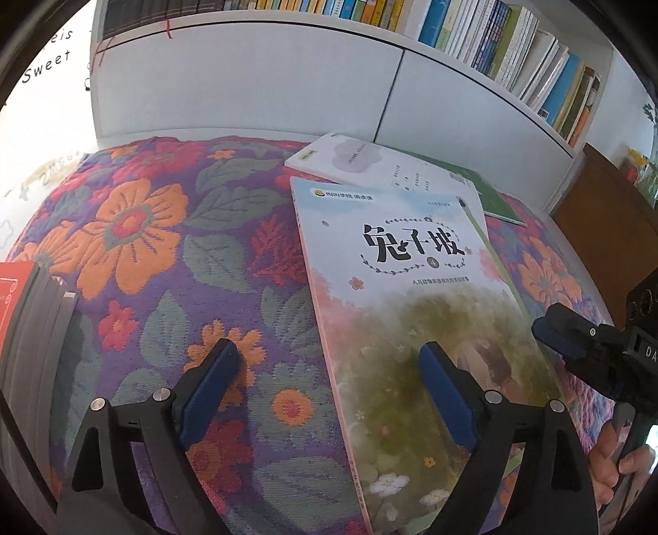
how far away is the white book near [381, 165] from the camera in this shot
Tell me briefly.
That's 26.4 cm.
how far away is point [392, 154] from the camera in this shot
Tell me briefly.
That's 29.9 cm.
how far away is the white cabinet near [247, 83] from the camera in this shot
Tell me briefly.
That's 26.5 cm.
